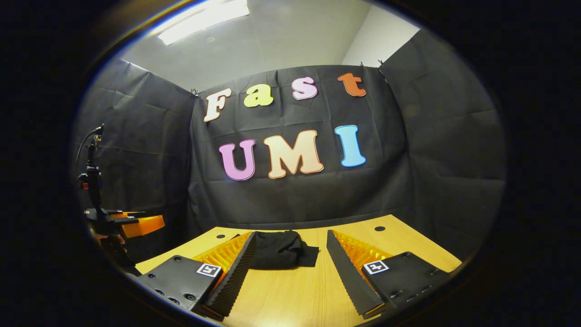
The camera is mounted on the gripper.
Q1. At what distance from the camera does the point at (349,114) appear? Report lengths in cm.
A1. Approx. 86.7 centimeters

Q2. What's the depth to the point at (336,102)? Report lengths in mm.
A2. Approx. 884 millimeters

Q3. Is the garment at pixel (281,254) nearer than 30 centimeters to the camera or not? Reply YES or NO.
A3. NO

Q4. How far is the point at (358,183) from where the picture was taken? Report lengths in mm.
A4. Approx. 860 millimeters

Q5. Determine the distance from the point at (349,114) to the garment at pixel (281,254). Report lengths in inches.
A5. Approx. 38.7 inches

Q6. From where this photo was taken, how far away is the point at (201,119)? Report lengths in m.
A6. Approx. 1.025 meters

